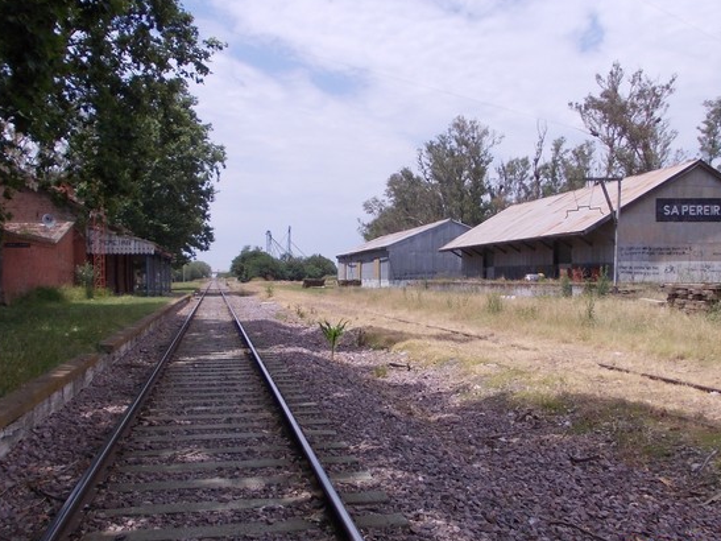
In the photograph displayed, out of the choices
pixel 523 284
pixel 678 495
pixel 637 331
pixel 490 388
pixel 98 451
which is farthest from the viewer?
pixel 523 284

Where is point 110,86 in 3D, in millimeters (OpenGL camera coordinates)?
(-5084, 3728, -13956)

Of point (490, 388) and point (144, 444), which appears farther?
point (490, 388)

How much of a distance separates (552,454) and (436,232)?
5121 centimetres

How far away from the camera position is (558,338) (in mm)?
14705

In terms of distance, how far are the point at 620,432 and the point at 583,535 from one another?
2.56m

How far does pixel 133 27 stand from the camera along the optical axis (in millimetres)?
13898

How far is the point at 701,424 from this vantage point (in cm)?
668

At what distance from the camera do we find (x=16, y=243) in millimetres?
22196

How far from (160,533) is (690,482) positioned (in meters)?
4.06

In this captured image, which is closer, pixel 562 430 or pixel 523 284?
pixel 562 430

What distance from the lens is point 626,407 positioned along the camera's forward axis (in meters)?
7.47

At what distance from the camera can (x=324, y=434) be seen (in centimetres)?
691

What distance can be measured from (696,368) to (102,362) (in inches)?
378

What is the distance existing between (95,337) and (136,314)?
26.4 feet

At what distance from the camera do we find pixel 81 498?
4.71m

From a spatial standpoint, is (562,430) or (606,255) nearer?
(562,430)

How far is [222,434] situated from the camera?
688 centimetres

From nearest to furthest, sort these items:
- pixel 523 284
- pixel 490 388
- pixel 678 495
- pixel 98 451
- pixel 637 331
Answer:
pixel 678 495, pixel 98 451, pixel 490 388, pixel 637 331, pixel 523 284

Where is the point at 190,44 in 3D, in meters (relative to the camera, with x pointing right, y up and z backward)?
(-4.02, 5.34, -16.26)

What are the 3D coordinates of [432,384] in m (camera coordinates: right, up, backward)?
(1.10, -1.72, -10.17)

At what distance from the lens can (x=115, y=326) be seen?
53.2 feet

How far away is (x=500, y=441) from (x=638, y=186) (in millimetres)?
30158
